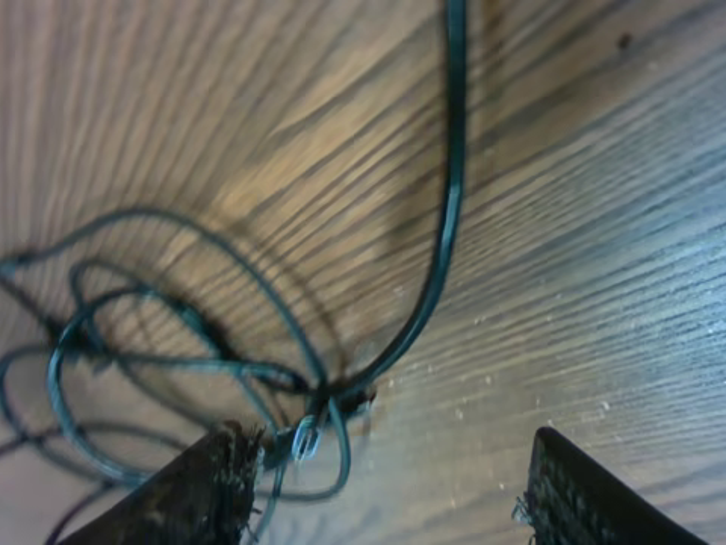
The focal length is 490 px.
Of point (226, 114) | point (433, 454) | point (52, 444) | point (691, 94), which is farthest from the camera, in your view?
point (52, 444)

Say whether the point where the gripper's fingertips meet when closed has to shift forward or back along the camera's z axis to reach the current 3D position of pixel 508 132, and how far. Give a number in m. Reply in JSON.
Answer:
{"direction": "forward", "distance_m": 0.026}

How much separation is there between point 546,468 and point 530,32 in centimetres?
9.2

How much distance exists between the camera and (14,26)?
17.7 centimetres

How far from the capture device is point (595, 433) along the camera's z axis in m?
0.162

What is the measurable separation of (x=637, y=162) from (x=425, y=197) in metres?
0.056

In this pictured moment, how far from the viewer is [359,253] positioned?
16.5cm

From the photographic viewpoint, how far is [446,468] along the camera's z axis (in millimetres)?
209

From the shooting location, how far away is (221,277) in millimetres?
204

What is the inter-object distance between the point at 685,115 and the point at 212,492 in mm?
118

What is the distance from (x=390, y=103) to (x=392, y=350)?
0.090 metres

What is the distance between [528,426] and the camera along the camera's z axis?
174 mm

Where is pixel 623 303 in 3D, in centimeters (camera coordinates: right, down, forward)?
(7.3, 0.9, 13.2)

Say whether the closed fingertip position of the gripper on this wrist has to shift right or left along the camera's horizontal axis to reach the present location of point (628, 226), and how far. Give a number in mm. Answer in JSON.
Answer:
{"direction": "right", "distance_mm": 61}

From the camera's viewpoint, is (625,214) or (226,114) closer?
(625,214)

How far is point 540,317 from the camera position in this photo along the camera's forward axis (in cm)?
14.7

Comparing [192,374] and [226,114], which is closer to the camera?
[226,114]

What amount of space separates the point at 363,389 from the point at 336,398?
1.5 centimetres

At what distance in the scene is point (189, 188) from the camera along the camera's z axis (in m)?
0.184

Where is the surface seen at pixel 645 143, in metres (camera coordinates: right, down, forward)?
(0.065, -0.030, 0.108)

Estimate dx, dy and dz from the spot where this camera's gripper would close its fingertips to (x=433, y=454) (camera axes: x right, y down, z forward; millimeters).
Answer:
(24, 43, 113)

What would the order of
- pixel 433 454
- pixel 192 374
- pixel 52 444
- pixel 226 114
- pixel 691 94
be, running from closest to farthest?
pixel 691 94, pixel 226 114, pixel 433 454, pixel 192 374, pixel 52 444

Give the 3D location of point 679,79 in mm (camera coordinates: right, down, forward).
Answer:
(68, -41, 99)

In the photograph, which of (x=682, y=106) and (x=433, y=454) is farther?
(x=433, y=454)

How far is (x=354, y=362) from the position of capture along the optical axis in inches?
7.73

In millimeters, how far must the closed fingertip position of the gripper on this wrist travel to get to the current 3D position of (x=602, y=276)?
77

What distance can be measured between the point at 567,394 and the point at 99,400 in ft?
0.970
